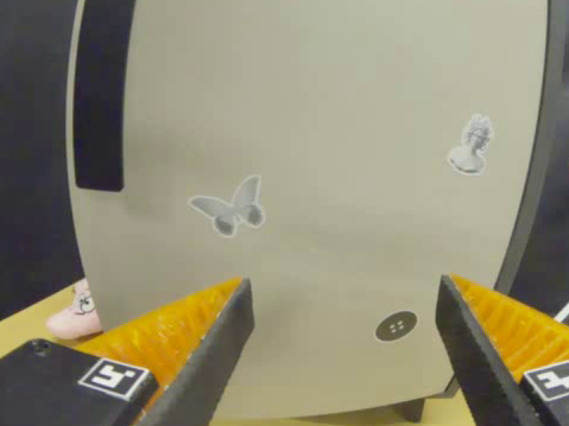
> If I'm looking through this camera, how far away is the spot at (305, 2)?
176 millimetres
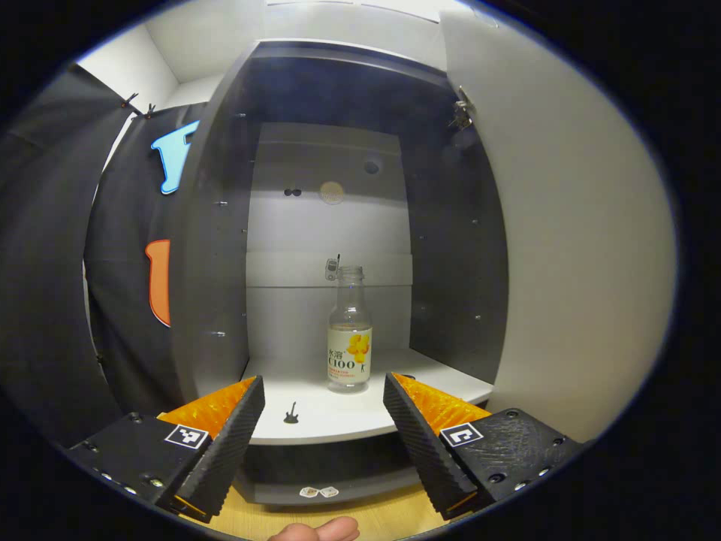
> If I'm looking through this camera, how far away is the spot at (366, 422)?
196 millimetres
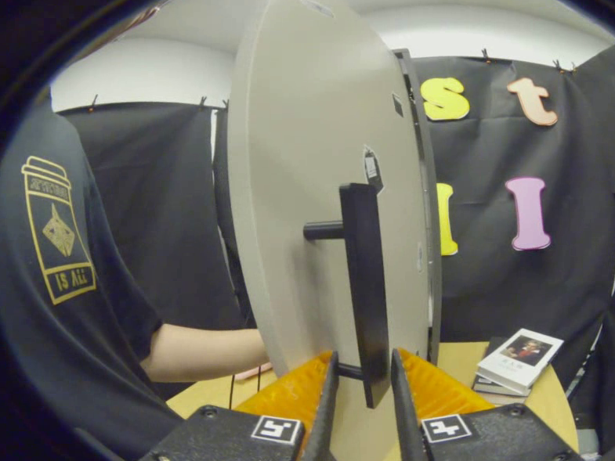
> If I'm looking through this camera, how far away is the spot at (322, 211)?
167 millimetres
